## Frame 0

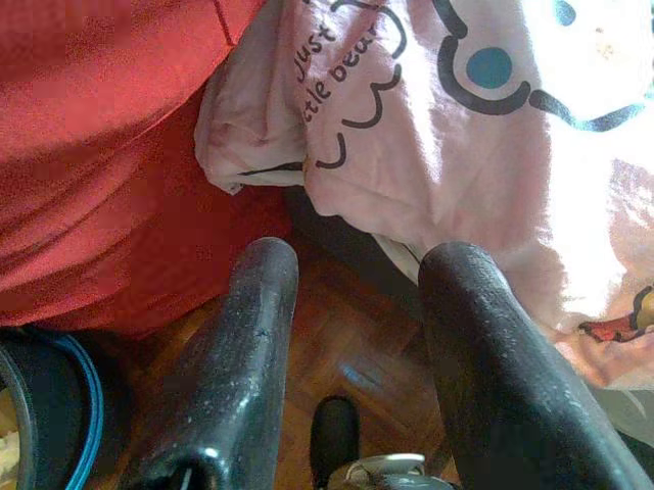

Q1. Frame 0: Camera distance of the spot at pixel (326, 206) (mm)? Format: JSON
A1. {"estimate_mm": 335}

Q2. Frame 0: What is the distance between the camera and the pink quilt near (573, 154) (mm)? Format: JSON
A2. {"estimate_mm": 246}

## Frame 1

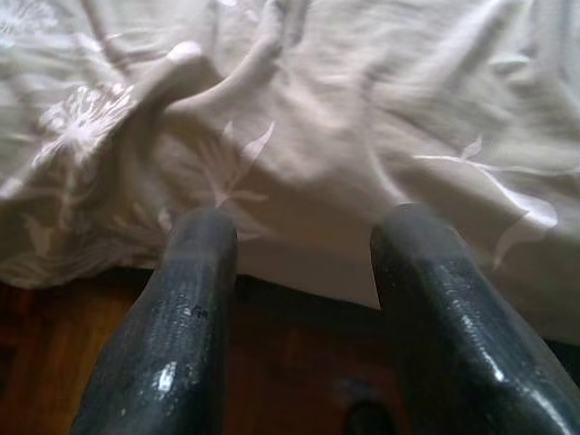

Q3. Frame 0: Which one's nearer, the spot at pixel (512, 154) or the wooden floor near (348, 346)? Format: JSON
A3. {"estimate": "spot at pixel (512, 154)"}

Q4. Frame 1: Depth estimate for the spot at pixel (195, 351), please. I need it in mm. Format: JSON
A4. {"estimate_mm": 58}

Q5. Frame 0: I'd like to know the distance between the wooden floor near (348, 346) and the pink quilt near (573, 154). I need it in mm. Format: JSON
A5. {"estimate_mm": 482}

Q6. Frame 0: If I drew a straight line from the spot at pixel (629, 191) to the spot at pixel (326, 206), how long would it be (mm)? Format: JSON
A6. {"estimate_mm": 207}

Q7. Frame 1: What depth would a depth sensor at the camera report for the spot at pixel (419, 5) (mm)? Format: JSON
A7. {"estimate_mm": 323}

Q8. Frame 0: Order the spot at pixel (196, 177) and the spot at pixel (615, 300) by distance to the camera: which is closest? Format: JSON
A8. {"estimate": "spot at pixel (615, 300)"}

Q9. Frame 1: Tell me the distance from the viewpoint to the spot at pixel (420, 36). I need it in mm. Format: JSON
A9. {"estimate_mm": 315}

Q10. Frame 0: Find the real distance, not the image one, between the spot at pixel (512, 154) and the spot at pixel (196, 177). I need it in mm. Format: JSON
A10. {"estimate_mm": 325}

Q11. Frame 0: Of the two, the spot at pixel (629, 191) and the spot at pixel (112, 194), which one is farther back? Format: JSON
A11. {"estimate": "spot at pixel (112, 194)"}

